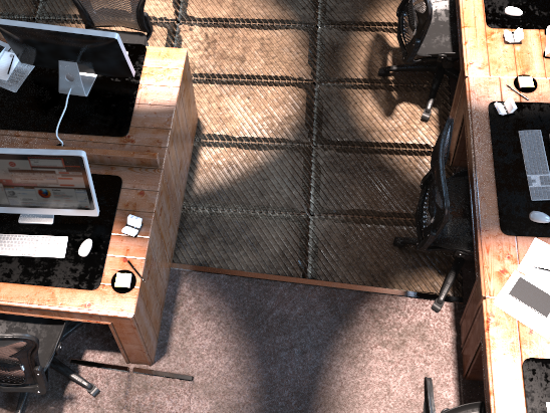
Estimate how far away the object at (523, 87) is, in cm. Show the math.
Edges: (513, 86), (537, 86)
Real size ~ 13.8 cm
Size in the image = 537 - 513 = 24 px
Focal length ~ 890 px
Depth = focal length * real size / size in the image = 890 * 13.8 / 24 = 511.8 cm
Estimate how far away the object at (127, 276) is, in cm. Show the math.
Edges: (135, 267), (115, 291)
Real size ~ 16.3 cm
Size in the image = sqrt((135 - 115)**2 + (291 - 267)**2) = 31 px
Depth = focal length * real size / size in the image = 890 * 16.3 / 31 = 468.0 cm
